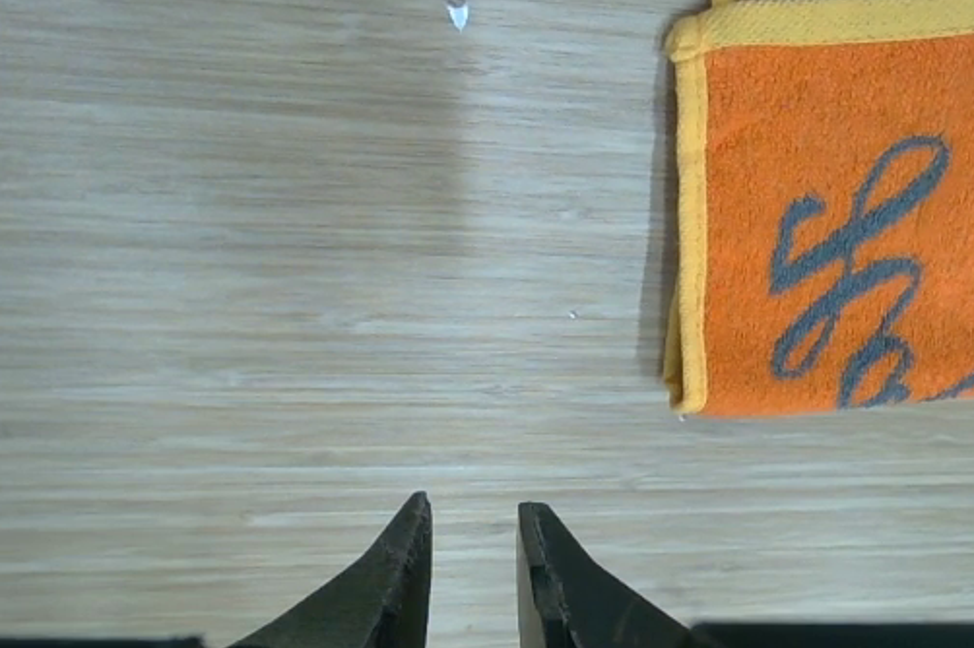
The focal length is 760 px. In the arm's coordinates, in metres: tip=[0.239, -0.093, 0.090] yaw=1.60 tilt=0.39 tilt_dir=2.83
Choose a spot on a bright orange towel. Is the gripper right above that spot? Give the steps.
Bright orange towel: pixel (897, 158)
Where the gripper would land: (443, 347)
Error right in the image ≈ 0.123 m
Error up in the image ≈ 0.052 m
Image right, in the arm's axes = (cos(yaw), sin(yaw)) = (cos(1.60), sin(1.60)) = (-0.029, 1.000)
Image up, in the arm's axes = (-sin(yaw), cos(yaw)) = (-1.000, -0.029)
Move = error right · image right + error up · image up = 0.123 · (-0.029, 1.000) + 0.052 · (-1.000, -0.029) = (-0.056, 0.121) m
New position = tip + move = (0.239, -0.093) + (-0.056, 0.121) = (0.183, 0.028) m
Distance to move = √((-0.056)² + 0.121²) = 0.133 m
Lined up (within 0.02 m)? 0.133 ≥ 0.02, so no
